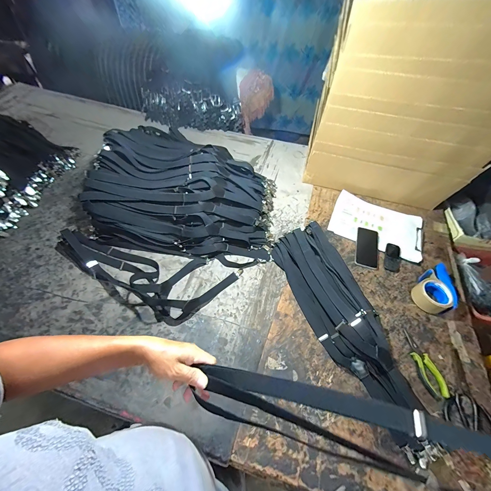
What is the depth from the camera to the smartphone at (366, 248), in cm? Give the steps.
Opposite edges: (367, 229), (365, 267)
Physical size across the view: about 14.0 cm
Size in the image = sqrt((367 - 365)^2 + (267 - 229)^2) = 38 px
Focal length: about 230 px
Distance from the camera = focal length * physical size / size in the image = 230 * 14.0 / 38 = 84.7 cm
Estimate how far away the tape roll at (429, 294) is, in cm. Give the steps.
Opposite edges: (410, 296), (452, 296)
Physical size across the view: about 13.0 cm
Size in the image = 452 - 410 = 42 px
Distance from the camera = focal length * physical size / size in the image = 230 * 13.0 / 42 = 71.2 cm
